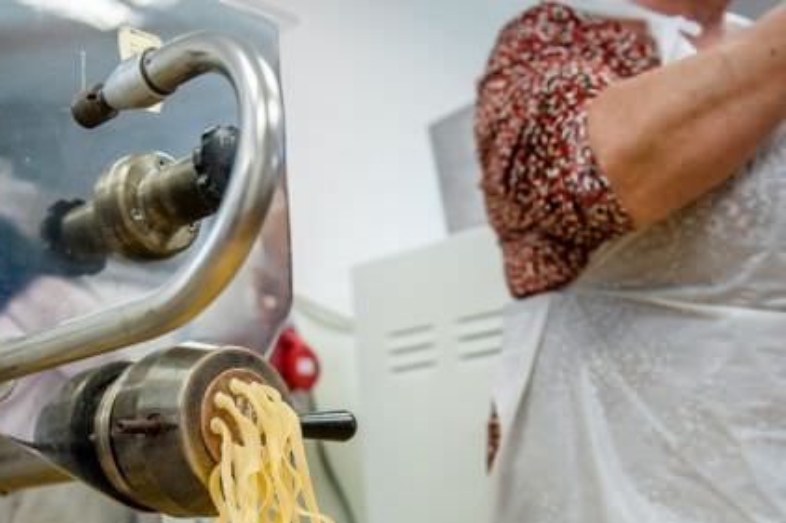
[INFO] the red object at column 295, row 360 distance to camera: 171 centimeters.
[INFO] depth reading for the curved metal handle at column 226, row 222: 94 centimeters.
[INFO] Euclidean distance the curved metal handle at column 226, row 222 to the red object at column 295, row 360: 77 centimeters.
